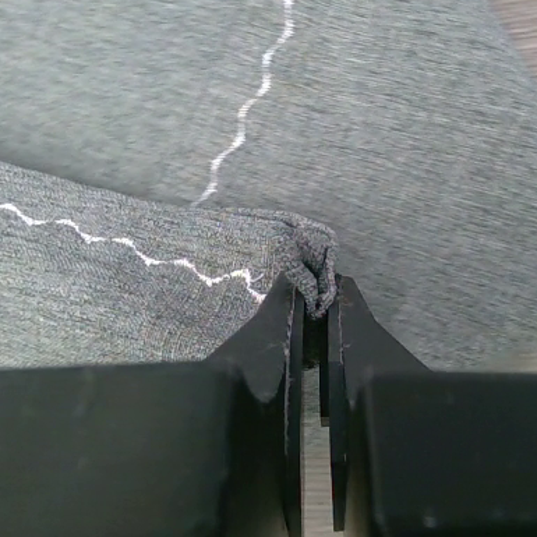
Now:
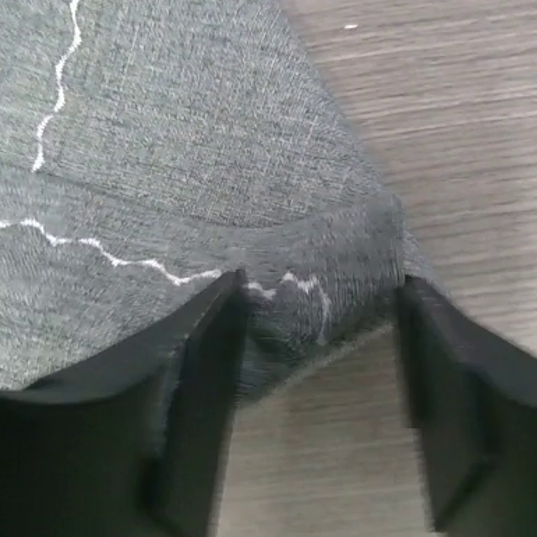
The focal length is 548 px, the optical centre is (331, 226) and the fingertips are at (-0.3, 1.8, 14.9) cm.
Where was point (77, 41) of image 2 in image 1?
[288, 33]
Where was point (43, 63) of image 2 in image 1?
[254, 51]
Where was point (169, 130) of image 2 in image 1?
[368, 116]
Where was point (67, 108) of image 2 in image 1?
[270, 93]
